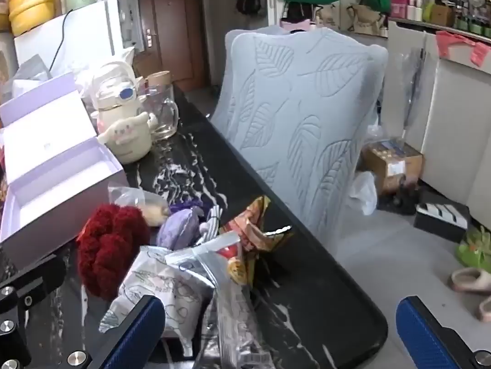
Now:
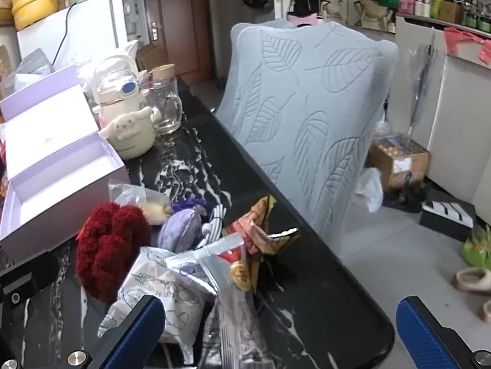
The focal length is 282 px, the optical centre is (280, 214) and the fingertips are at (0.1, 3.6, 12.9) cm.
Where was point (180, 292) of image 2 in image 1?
[180, 288]
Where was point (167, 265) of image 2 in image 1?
[166, 262]
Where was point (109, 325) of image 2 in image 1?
[111, 321]
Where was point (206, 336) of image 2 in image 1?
[204, 328]
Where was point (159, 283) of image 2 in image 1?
[159, 279]
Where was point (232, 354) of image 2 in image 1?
[230, 346]
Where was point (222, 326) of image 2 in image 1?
[220, 319]
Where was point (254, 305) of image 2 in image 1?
[251, 300]
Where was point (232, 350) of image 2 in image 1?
[229, 342]
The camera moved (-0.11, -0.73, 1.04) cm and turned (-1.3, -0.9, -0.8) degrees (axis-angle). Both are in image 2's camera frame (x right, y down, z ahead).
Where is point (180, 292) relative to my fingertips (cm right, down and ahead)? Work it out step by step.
Same point in image 1: (180, 288)
Lens distortion: small
Corrected for the turn = (180, 288) rotated by (1.3, 0.9, 0.8) degrees = (185, 279)
Parallax in y = 279 - 292 = -13 px
Pixels from centre = 279 - 214 = 65 px
Depth = (focal length * move down - pixels from centre * move ahead) / parallax = (282 * (-0.73) - 65 * 1.04) / (-13) = (-205.86 - 67.6) / (-13) = -273.46 / (-13) = 21.0 cm
Right of the camera ~ -8.1 cm
Down from the camera ~ 6.3 cm
Offset = (right, down, depth) - fingertips = (-8.1, 6.3, 21.0) - (0.1, 3.6, 12.9) = (-8.2, 2.7, 8.1) cm
Between the fingers? no
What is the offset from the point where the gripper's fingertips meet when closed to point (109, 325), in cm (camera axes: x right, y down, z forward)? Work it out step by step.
Same point in image 1: (111, 321)
Lens distortion: too large to triangulate
Depth ~ 18.3 cm
Right of the camera ~ -13.7 cm
Down from the camera ~ 8.9 cm
Offset = (right, down, depth) - fingertips = (-13.7, 8.9, 18.3) - (0.1, 3.6, 12.9) = (-13.8, 5.3, 5.4) cm
Between the fingers? no
